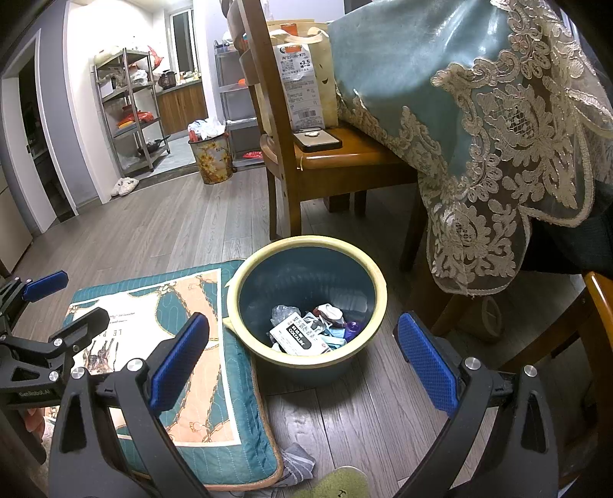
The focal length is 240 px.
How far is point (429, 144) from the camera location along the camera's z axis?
28.1 cm

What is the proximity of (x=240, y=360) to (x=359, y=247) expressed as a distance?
605mm

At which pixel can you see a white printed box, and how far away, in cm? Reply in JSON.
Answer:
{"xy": [299, 334], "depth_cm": 44.5}

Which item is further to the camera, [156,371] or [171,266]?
[171,266]

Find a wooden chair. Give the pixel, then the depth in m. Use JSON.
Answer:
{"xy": [345, 161], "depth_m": 0.400}

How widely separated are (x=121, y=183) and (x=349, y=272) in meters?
1.99

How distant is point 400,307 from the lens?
0.62 metres

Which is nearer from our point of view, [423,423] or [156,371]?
[156,371]

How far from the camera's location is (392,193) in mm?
1089

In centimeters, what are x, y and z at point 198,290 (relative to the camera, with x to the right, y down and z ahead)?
(-20.2, 7.6, 41.5)

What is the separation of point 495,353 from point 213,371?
27.59 inches

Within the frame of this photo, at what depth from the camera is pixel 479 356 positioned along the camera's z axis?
1.519 ft

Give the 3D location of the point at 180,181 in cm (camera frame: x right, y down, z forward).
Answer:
(-87.6, -49.6, 145.5)

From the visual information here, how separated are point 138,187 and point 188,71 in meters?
2.56

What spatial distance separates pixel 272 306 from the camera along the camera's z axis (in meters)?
0.51

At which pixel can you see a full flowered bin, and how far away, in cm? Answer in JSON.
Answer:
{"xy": [213, 159], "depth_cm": 120.6}

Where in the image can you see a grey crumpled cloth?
(297, 465)

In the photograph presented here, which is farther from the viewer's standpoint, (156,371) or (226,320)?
(226,320)

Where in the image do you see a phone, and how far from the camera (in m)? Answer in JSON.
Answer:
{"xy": [317, 140], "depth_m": 0.432}

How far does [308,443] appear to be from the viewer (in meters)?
0.38

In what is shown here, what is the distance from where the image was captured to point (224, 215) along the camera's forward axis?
3.403ft

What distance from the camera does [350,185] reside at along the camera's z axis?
44.4 cm

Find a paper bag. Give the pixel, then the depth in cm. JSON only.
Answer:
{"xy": [302, 77], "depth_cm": 41.8}
